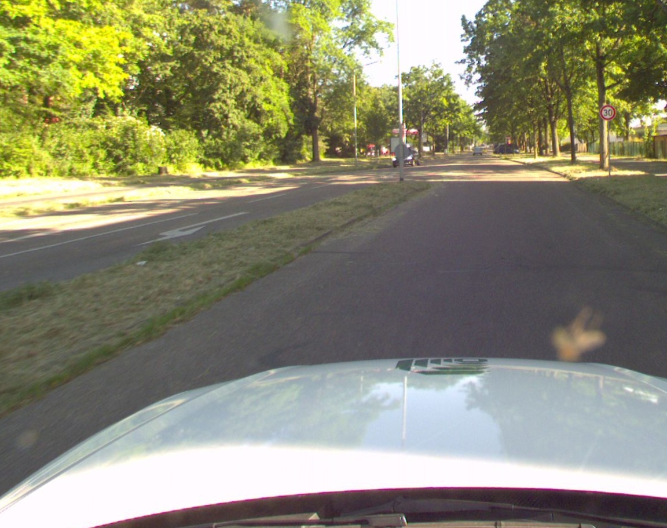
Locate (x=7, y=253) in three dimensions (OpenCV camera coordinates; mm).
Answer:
(-5263, -280, 10544)

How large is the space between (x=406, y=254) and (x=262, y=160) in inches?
1714

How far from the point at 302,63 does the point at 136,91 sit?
16.9 m

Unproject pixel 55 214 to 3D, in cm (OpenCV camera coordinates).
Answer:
(-801, -160, 1835)

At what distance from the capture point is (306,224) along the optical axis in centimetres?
1053

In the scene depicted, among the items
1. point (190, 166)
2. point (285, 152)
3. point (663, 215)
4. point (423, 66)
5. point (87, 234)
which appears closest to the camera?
point (663, 215)

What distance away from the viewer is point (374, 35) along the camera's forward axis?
199ft

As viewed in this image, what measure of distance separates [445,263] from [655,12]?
13394 mm

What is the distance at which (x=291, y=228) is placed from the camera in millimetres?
9906

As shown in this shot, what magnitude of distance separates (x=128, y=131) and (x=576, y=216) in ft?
104

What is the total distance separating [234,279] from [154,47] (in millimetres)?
43243

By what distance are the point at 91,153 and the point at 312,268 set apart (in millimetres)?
33345

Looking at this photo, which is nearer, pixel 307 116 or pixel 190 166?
pixel 190 166

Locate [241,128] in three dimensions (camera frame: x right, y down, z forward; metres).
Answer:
(-7.01, -10.30, 44.07)

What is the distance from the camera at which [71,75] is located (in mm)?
24388

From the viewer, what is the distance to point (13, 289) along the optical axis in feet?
24.0

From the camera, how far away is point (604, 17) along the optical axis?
64.7 ft

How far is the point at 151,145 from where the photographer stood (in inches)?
1464

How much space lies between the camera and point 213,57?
44154 mm

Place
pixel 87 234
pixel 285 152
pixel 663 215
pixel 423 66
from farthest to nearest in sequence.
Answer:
pixel 423 66 > pixel 285 152 > pixel 87 234 > pixel 663 215

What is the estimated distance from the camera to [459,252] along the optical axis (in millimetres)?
7919

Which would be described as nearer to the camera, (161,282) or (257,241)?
(161,282)

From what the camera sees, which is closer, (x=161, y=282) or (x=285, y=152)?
(x=161, y=282)
